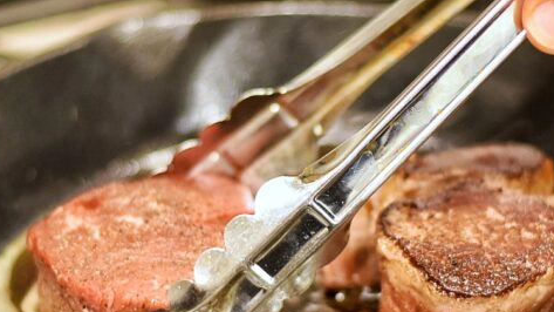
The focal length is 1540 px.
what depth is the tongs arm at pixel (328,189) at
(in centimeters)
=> 49.2 centimeters from the camera.
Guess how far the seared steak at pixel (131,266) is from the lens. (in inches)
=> I'd estimate 20.7 inches.
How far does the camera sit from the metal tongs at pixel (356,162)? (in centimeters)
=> 49.4 centimeters.
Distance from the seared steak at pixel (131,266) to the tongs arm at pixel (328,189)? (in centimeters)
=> ~8.0 centimeters
